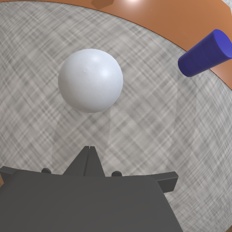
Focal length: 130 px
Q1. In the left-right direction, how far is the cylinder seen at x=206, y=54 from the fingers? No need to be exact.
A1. right: 12 centimeters

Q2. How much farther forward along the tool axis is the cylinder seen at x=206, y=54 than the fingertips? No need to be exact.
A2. 1 centimeter

